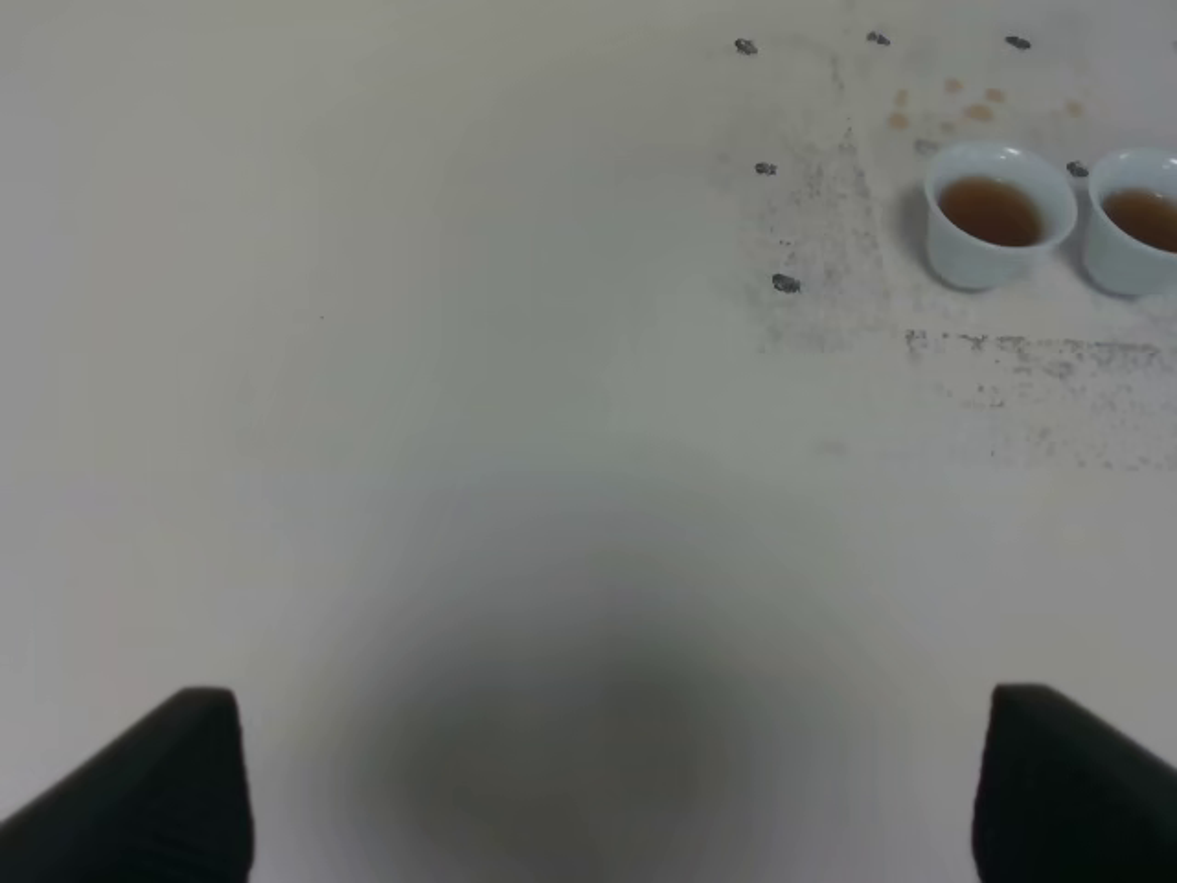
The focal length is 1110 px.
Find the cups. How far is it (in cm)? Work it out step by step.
Location: (995, 210)
Endpoints: (930, 217), (1077, 211)
Apparent size = sqrt((1077 - 930)^2 + (217 - 211)^2) = 147 px
True size: about 6.2 cm
Distance = focal length * true size / apparent size = 1110 * 6.2 / 147 = 46.8 cm
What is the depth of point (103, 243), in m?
0.447
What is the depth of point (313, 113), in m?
0.498
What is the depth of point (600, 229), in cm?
47.6
